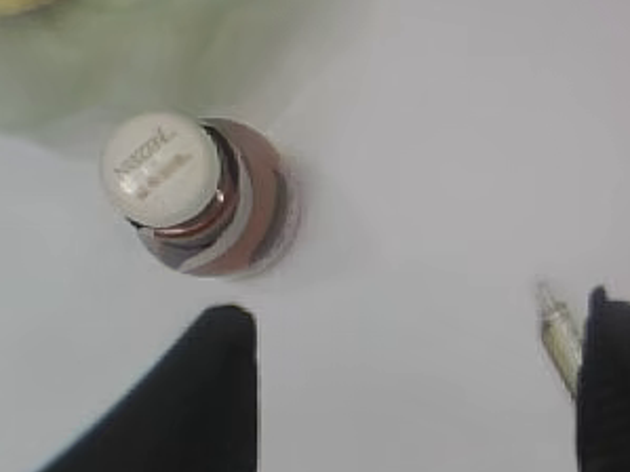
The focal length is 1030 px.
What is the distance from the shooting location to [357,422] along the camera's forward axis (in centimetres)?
44.8

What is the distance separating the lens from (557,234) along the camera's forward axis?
446 millimetres

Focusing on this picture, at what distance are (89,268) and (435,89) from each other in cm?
16.8

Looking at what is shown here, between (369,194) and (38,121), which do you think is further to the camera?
(369,194)

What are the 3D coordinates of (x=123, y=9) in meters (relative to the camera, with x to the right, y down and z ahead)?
(-0.085, -0.101, 0.461)

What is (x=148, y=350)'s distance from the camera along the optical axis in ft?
1.496

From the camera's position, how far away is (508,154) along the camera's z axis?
1.473 feet

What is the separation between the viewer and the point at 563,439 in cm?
44.2

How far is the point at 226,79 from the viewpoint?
1.507ft

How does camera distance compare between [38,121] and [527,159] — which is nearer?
[38,121]

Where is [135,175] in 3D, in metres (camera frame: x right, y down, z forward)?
(-0.049, -0.017, 0.291)

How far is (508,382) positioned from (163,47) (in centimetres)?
20.5

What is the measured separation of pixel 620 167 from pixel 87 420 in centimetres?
25.0

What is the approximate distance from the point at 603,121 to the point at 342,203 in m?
0.121

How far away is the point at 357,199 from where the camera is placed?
45.3 cm

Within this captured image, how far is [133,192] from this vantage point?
0.291 metres

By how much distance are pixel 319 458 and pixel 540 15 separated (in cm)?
21.3

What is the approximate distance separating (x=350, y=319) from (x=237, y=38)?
0.422 ft

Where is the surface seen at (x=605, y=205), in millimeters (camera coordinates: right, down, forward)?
(126, -13, 445)

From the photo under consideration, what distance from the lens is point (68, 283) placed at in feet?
1.509
